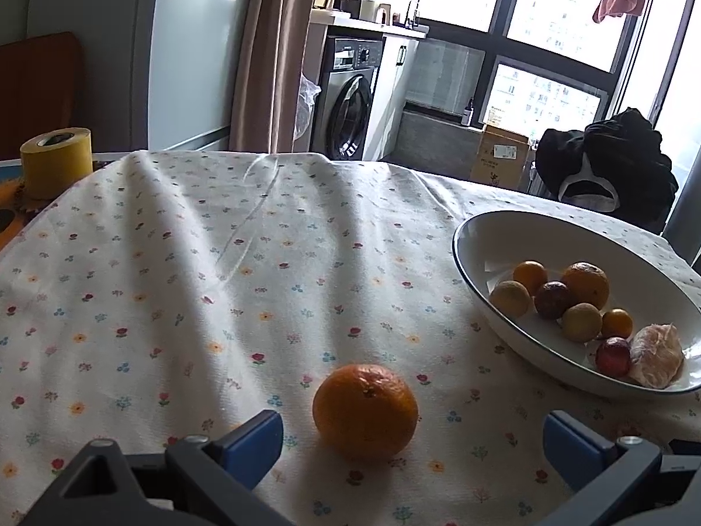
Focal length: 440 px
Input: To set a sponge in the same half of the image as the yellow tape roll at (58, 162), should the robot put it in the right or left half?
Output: left
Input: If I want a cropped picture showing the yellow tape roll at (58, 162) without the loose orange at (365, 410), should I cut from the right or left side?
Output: right
